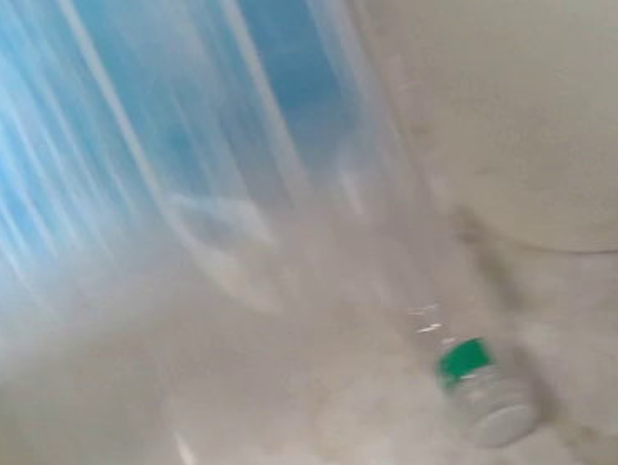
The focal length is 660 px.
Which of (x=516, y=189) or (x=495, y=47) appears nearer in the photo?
(x=495, y=47)

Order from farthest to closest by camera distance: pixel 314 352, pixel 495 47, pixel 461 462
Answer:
1. pixel 314 352
2. pixel 461 462
3. pixel 495 47

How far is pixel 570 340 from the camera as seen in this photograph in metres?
0.376

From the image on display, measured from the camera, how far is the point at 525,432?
0.342 metres

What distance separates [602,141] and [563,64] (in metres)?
0.055

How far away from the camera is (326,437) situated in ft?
1.278

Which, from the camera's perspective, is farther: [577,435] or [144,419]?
[144,419]

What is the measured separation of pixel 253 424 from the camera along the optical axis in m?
0.415

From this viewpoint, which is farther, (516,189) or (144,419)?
(144,419)

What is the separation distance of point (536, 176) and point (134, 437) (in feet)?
1.012

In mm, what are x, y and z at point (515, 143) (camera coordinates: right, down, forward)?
(118, -51, 368)

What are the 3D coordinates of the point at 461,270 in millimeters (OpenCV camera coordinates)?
(105, 26, 443)

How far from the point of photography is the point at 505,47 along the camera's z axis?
322 millimetres

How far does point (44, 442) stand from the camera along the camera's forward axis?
0.467m

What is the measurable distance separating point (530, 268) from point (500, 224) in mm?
37

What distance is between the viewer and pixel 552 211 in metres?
0.397

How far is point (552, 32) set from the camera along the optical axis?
304 mm

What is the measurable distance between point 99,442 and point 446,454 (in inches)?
9.33

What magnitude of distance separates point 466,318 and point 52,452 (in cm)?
29.5

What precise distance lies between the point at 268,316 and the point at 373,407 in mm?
112

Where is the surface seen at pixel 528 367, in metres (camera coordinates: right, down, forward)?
(0.130, 0.080, 0.374)

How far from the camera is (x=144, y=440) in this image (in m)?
0.437

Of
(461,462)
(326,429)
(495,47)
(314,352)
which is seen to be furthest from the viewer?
(314,352)
